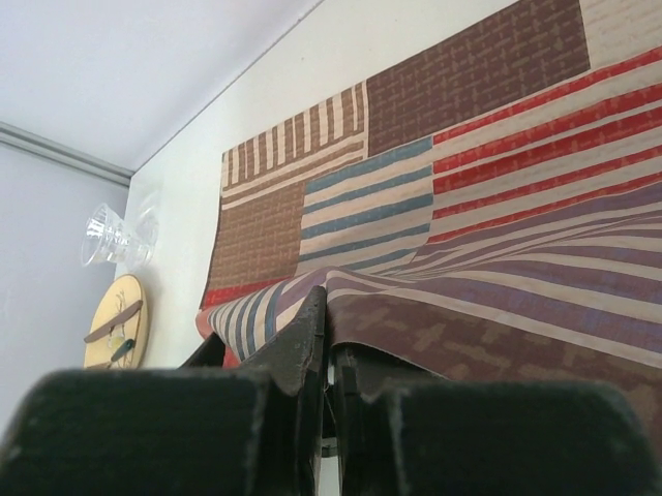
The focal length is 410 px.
Seen from the camera, of point (100, 351) and point (603, 126) the further one is point (100, 351).
Out of point (92, 82) and point (153, 22), the one further from the camera is point (92, 82).
In this image, the depth of point (482, 188) is roughly 30 centimeters.
The camera depth at point (112, 481) is 3 centimeters.
